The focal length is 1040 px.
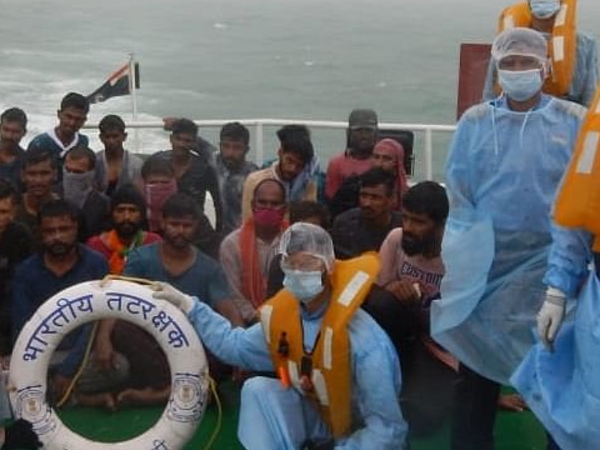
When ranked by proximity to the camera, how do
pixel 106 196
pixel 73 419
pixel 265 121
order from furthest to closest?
pixel 265 121 → pixel 106 196 → pixel 73 419

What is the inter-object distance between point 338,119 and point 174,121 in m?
22.2

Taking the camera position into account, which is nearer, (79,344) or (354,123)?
(79,344)

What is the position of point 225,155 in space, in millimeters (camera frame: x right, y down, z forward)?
(-356, -331, 4978)

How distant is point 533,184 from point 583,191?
1.86ft

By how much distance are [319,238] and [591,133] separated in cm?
74

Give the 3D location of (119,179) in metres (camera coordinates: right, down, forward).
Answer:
(-0.86, -0.22, 4.89)

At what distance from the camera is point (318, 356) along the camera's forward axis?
113 inches

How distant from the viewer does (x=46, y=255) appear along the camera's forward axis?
3713 millimetres

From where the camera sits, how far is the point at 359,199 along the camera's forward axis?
13.9 ft

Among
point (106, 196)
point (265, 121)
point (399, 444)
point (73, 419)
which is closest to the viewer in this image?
point (399, 444)

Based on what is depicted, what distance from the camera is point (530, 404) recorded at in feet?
9.17

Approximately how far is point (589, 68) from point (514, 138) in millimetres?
1428

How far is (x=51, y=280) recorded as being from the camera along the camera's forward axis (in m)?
3.70

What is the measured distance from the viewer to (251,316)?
3.91 metres

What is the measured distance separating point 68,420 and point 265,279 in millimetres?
906

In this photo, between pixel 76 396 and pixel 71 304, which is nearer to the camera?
pixel 71 304

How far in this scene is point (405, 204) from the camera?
3.63m

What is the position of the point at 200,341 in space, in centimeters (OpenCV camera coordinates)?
(-31, 36, 322)

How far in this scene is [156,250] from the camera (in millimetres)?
3888

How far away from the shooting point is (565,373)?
9.09 feet

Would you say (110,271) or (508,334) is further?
(110,271)

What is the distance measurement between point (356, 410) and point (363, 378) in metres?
0.16
